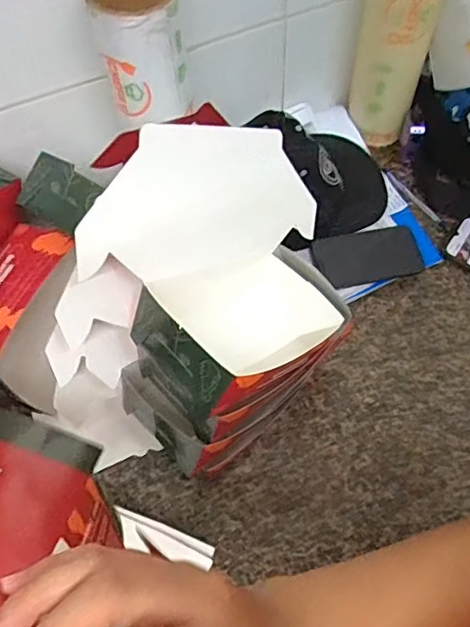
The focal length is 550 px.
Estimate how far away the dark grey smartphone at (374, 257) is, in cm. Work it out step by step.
Opposite edges: (314, 266), (417, 247)
Actual size across the view ≈ 14.2 cm
Apparent size = √((417 - 314)² + (266 - 247)²) = 105 px
Distance from the camera = focal length · actual size / apparent size = 550 · 14.2 / 105 = 74.4 cm
